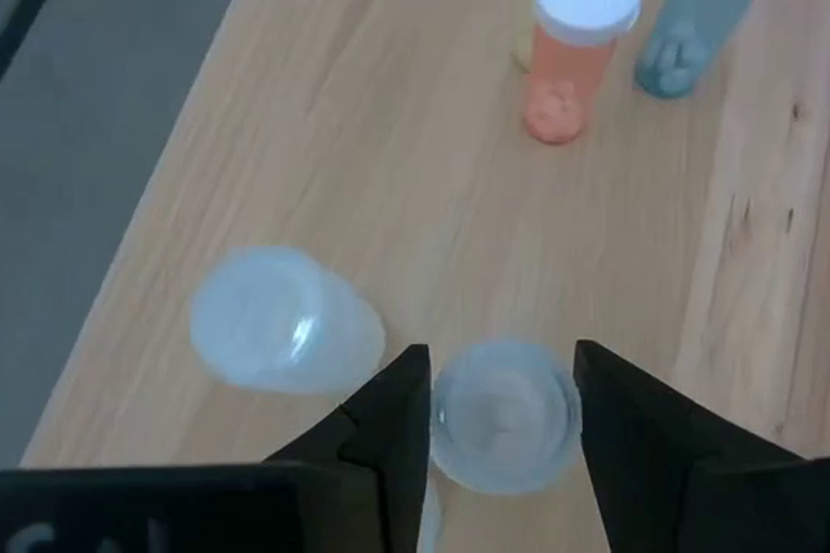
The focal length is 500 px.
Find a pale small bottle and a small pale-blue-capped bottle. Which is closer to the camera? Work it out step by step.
Pale small bottle: at (288, 335), depth ≈ 10.7 cm
Small pale-blue-capped bottle: at (695, 28), depth ≈ 15.8 cm
Depths: 10.7 < 15.8
Answer: pale small bottle
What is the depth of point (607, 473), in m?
0.08
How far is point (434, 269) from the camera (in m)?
0.17
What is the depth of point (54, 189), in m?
1.21
